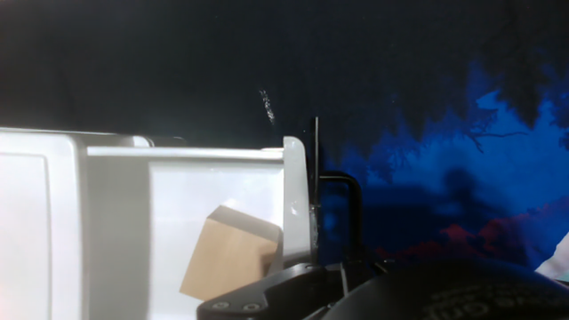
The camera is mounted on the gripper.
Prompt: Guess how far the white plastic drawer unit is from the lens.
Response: 290 mm

